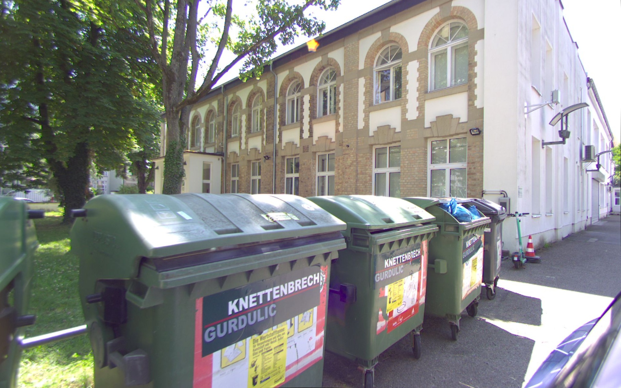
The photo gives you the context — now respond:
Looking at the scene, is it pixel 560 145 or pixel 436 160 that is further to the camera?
pixel 560 145

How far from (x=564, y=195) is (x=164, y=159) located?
14508 mm

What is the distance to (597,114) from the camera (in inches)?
910

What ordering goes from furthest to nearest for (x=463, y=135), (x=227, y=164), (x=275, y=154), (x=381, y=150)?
(x=227, y=164), (x=275, y=154), (x=381, y=150), (x=463, y=135)

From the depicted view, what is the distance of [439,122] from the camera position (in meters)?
9.65

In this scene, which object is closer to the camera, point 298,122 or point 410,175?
point 410,175

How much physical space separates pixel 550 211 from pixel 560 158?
196 centimetres

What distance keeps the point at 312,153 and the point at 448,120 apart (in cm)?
579

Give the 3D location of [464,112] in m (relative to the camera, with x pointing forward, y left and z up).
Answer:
(9.38, -4.62, 2.19)

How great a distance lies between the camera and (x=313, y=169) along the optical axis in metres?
13.7

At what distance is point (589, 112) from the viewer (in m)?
18.7

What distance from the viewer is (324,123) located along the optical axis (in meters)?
13.2

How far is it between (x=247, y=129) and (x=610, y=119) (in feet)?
107

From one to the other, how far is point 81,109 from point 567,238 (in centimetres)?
1906

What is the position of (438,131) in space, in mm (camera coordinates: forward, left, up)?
(9704, -3998, 1716)

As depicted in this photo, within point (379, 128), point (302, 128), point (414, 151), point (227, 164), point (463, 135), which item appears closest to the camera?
point (463, 135)

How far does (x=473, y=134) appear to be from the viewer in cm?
905

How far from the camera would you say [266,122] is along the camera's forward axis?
15.9m

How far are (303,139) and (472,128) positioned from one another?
6.97m

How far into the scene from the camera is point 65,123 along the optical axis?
38.9 feet

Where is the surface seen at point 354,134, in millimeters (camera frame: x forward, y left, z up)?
(11896, -1797, 2002)

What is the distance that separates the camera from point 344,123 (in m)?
12.3

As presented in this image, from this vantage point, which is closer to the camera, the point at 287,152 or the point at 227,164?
the point at 287,152
